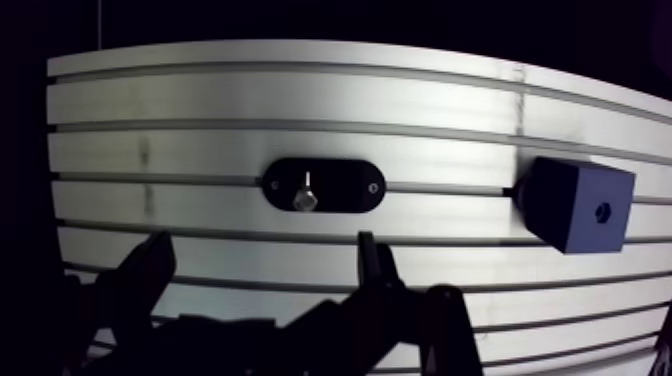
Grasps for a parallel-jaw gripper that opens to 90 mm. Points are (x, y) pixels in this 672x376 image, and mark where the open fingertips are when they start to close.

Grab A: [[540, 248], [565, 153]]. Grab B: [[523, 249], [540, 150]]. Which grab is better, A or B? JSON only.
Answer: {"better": "A", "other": "misses"}

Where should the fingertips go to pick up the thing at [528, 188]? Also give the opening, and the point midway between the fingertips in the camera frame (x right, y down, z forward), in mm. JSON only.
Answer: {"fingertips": [[547, 250], [565, 154]], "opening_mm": 88, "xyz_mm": [200, 4, 298]}

